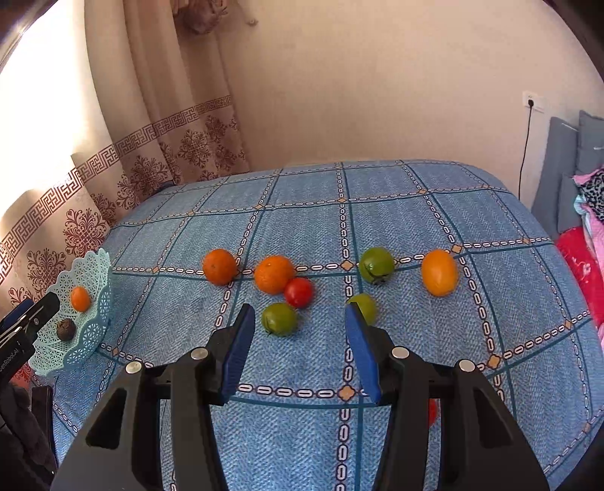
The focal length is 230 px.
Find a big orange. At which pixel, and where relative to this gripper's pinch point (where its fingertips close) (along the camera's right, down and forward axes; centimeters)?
(275,274), offset (-2.3, -1.4, 8.2)

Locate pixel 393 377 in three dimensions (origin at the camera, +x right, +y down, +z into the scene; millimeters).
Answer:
(33, 45, 67)

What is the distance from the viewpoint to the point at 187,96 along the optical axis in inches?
21.95

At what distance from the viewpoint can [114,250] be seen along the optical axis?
1.105ft

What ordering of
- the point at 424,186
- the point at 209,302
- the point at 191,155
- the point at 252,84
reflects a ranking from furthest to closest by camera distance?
1. the point at 252,84
2. the point at 191,155
3. the point at 424,186
4. the point at 209,302

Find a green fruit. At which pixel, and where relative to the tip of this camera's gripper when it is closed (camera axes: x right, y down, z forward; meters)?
[279,319], offset (-0.017, 0.020, 0.051)

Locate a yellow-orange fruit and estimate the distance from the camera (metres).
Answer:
(439, 272), 0.175 metres

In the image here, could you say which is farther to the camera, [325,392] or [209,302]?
[209,302]

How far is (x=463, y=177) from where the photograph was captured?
323 millimetres

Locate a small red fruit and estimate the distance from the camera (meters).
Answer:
[299, 292], 0.201 meters

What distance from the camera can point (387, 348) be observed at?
8.0cm

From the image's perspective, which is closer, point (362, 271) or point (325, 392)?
point (325, 392)

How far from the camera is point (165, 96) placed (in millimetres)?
518

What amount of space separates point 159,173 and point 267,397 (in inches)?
25.02

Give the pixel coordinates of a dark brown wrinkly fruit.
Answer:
(65, 329)

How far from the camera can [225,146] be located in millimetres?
973

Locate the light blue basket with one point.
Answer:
(96, 332)

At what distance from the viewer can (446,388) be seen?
0.06 meters

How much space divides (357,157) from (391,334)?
38.44 inches

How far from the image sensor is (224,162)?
1.01 meters

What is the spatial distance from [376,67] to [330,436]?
109.1 cm

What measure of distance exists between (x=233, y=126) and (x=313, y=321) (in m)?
1.01

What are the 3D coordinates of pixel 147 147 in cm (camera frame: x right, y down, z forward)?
(-41.7, -27.7, 49.2)
